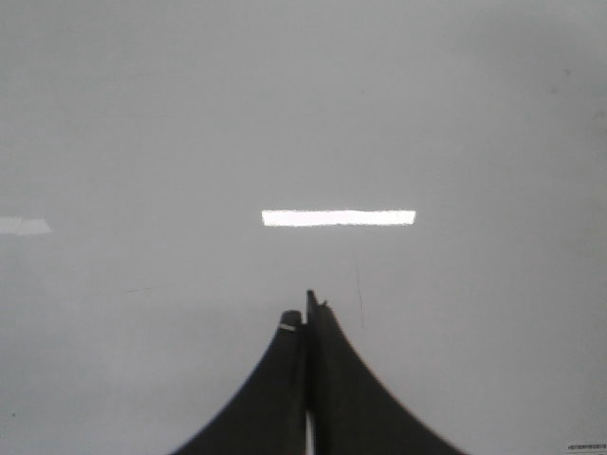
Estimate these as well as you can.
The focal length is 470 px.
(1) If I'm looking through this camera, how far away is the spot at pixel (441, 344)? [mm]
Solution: 362 mm.
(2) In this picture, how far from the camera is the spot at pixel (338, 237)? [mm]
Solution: 369 mm.
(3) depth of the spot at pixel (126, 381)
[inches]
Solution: 14.2 in.
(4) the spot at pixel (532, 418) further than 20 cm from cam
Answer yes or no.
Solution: Yes.
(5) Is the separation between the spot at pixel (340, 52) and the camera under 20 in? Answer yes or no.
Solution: Yes.
